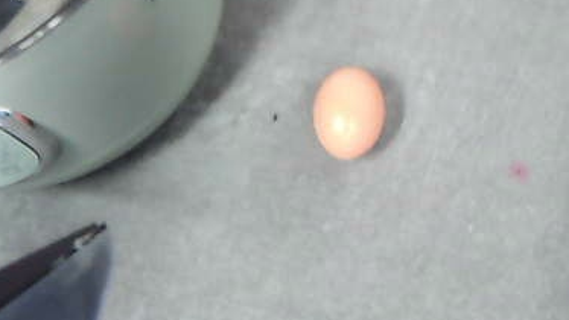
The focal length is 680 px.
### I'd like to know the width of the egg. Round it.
4 centimeters

